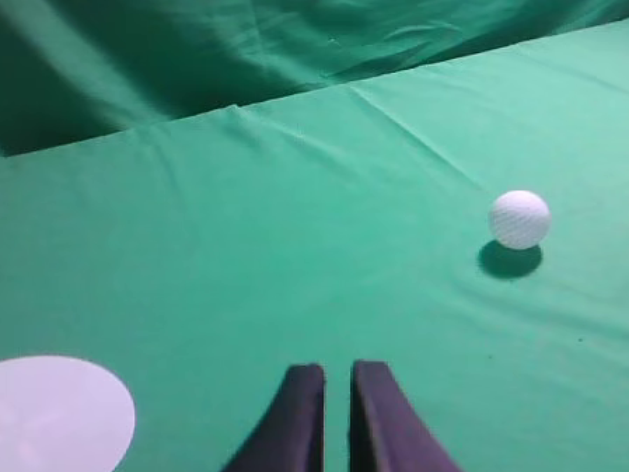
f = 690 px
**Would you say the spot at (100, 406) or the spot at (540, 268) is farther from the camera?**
The spot at (540, 268).

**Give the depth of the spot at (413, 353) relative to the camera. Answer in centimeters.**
39.3 cm.

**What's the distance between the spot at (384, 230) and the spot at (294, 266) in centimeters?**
7.6 cm.

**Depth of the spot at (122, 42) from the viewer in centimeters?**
70.7 cm.

